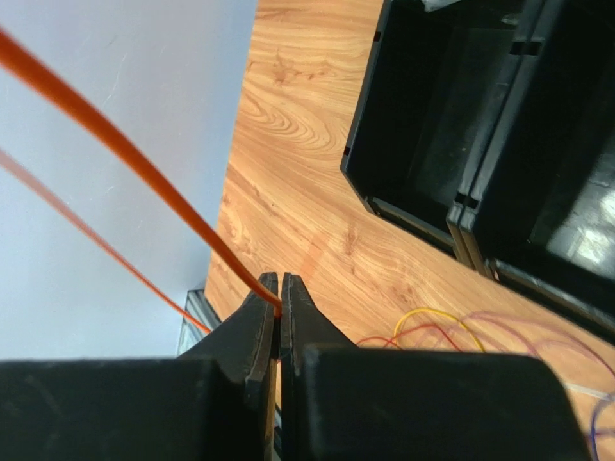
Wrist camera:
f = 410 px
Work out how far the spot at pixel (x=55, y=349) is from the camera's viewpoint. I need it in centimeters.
75 centimeters
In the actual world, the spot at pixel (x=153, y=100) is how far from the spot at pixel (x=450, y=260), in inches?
20 inches
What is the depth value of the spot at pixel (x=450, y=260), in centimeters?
36 centimeters
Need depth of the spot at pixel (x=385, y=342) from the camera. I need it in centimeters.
43 centimeters
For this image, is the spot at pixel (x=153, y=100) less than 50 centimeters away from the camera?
nope
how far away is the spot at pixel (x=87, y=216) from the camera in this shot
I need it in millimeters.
666 millimeters
